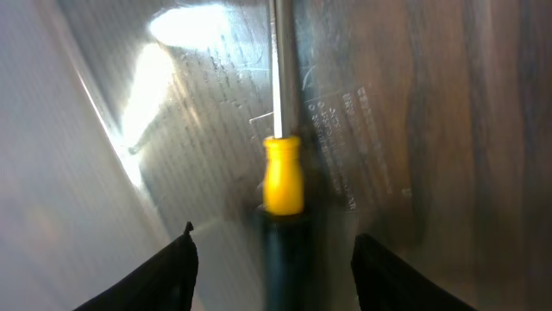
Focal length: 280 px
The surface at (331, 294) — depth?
11.0 centimetres

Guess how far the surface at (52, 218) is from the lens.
14.4 centimetres

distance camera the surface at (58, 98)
11.8 centimetres

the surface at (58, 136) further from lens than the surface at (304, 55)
yes

